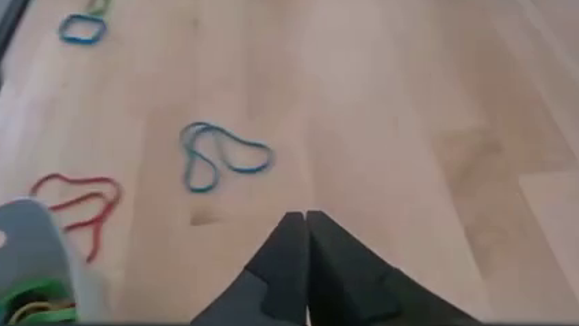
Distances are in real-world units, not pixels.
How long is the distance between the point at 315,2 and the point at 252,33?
0.08 metres

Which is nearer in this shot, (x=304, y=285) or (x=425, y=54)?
(x=304, y=285)

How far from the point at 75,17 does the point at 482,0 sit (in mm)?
452

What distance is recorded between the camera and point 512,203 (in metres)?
0.32

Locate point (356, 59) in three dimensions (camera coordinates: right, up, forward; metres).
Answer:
(0.062, 0.097, 0.422)

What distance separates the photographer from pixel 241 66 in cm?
43.2

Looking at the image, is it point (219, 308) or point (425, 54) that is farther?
point (425, 54)

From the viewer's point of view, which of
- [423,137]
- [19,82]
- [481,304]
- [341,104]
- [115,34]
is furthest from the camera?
[115,34]

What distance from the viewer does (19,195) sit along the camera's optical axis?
35.7 cm

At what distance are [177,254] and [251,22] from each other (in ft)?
0.89

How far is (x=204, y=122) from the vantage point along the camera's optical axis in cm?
38.7

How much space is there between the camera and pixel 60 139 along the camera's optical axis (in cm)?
39.3

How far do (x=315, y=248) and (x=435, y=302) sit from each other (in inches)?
1.07

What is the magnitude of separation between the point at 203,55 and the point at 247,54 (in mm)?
45

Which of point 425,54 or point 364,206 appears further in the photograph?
point 425,54

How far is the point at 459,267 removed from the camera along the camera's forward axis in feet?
0.95

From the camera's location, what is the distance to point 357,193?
33.1 centimetres

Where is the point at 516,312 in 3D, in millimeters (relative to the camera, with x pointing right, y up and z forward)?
(133, -88, 271)

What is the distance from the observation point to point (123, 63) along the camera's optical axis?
17.74 inches

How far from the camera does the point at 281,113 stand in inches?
15.28

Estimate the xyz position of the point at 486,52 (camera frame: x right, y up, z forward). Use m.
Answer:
(0.176, 0.099, 0.413)

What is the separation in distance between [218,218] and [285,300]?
0.27 meters

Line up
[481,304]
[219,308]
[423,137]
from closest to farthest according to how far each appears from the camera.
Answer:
[219,308]
[481,304]
[423,137]
